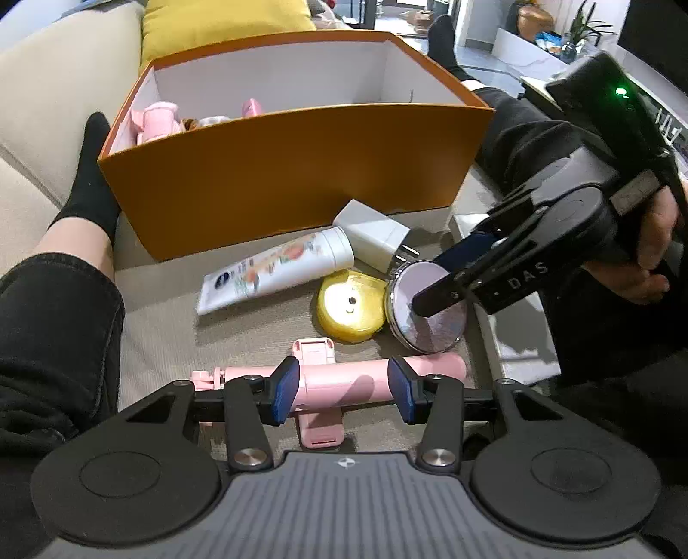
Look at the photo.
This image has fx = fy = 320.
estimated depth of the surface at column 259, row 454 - 0.06 m
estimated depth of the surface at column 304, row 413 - 0.18 m
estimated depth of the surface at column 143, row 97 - 0.21 m
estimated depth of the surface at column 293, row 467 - 0.06 m
